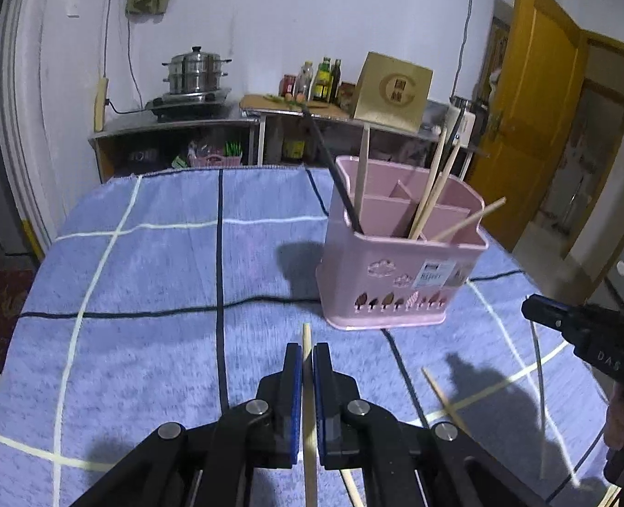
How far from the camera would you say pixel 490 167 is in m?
1.330

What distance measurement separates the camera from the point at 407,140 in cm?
140.7

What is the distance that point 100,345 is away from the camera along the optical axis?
0.205 m

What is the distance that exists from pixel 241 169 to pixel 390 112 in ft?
2.824

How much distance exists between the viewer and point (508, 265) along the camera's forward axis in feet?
1.351

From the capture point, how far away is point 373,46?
1221 mm

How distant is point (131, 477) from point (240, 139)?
3.931ft

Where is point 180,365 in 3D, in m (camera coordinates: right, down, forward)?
(-0.113, 0.094, 0.210)

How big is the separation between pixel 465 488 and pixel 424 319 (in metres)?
0.267

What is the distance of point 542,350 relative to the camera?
273 millimetres

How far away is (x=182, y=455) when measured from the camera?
55 mm

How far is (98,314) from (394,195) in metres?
0.341

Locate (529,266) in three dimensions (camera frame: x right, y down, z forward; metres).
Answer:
(1.783, 0.061, 1.814)

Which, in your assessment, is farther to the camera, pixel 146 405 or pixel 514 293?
pixel 514 293

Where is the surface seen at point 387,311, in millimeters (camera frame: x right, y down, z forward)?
(76, 58, 275)

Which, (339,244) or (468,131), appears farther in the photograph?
(468,131)

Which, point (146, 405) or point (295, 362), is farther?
point (146, 405)

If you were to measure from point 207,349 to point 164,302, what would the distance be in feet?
0.254

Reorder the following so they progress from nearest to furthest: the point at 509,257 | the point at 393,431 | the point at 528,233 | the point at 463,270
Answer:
1. the point at 393,431
2. the point at 463,270
3. the point at 509,257
4. the point at 528,233

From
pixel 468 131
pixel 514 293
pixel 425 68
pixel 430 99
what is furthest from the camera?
pixel 430 99

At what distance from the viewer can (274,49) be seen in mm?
1186

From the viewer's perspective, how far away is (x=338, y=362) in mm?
241

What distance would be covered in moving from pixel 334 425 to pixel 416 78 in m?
1.255
